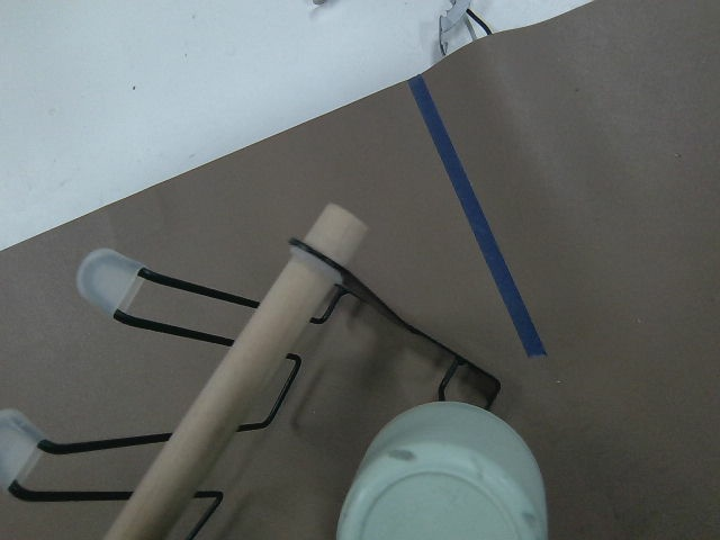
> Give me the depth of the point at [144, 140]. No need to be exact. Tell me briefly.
In this image, the depth of the point at [144, 140] is roughly 51 centimeters.
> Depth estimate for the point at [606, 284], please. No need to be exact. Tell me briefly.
From the lens, the point at [606, 284] is about 30 centimeters away.
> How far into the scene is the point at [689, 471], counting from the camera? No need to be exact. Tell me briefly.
The point at [689, 471] lies at roughly 27 centimeters from the camera.
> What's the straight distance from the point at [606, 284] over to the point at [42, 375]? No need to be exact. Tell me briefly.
Taking depth into account, the point at [606, 284] and the point at [42, 375] are 36 centimeters apart.
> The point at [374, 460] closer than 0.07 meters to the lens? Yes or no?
no
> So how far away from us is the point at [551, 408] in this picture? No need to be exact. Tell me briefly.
Measured from the camera, the point at [551, 408] is 29 centimeters away.
